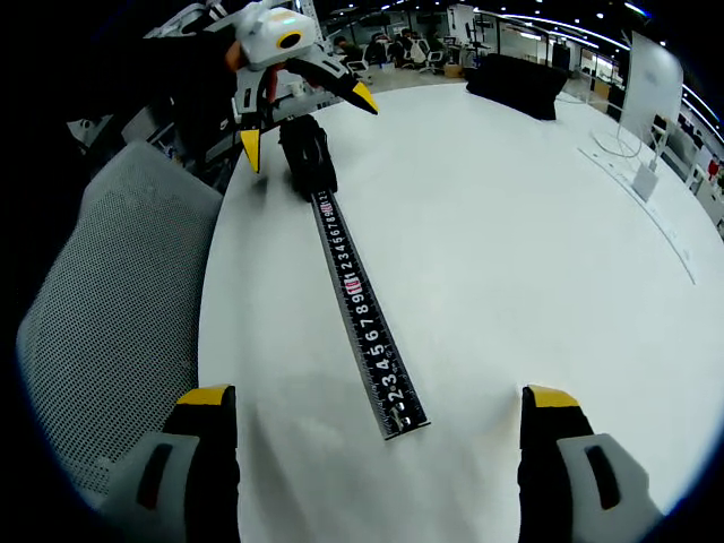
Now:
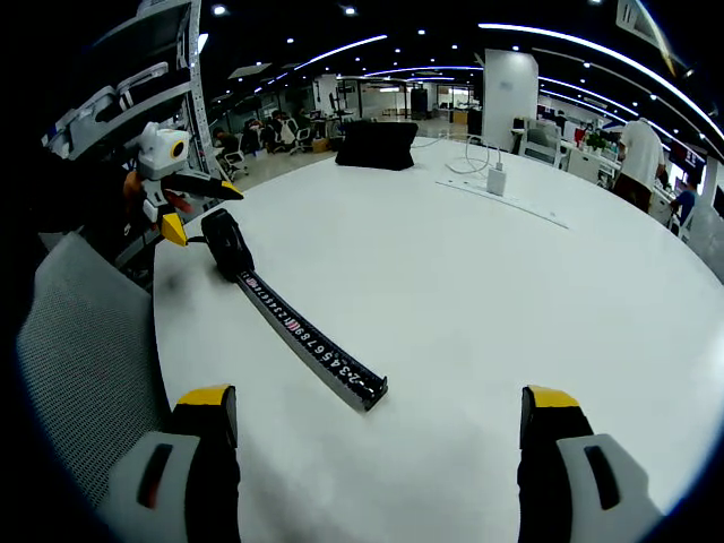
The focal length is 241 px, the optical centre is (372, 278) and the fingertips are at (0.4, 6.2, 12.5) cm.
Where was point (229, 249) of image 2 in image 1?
[306, 163]
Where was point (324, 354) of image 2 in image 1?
[374, 345]
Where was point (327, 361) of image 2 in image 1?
[374, 357]
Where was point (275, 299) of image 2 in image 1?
[345, 240]
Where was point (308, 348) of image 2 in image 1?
[358, 330]
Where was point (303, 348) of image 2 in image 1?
[353, 327]
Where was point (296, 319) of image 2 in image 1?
[361, 279]
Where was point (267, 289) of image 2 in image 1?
[341, 222]
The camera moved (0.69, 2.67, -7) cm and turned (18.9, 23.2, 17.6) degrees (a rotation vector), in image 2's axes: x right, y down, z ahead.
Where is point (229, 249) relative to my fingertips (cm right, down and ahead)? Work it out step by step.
Same point in image 1: (306, 163)
Lens distortion: too large to triangulate
Estimated depth ≈ 26.1 cm
Right of the camera ≈ -17.8 cm
Down from the camera ≈ -3.6 cm
From the fingertips = (right, down, depth) - fingertips = (-17.8, -3.6, 26.1) - (0.4, 6.2, 12.5) = (-18.2, -9.8, 13.6) cm
Is that point where the fingertips would close? no
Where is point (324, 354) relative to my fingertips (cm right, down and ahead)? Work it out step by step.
Same point in image 1: (374, 345)
Lens distortion: small
Corrected for the turn = (374, 345) rotated by (-18.9, -23.2, -17.6) degrees = (304, 464)
Parallax in y = 464 - 354 = 110 px
Pixels from centre = 464 - 278 = 186 px
Depth = (focal length × move down - pixels from centre × move ahead) / parallax = (241 × 2.67 - 186 × (-7)) / 110 = (643.47 - (-1302)) / 110 = 1945.47 / 110 = 17.7 cm
Right of the camera ≈ -3.7 cm
Down from the camera ≈ 5.8 cm
From the fingertips = (right, down, depth) - fingertips = (-3.7, 5.8, 17.7) - (0.4, 6.2, 12.5) = (-4.1, -0.4, 5.2) cm
Is that point where the fingertips would close? no
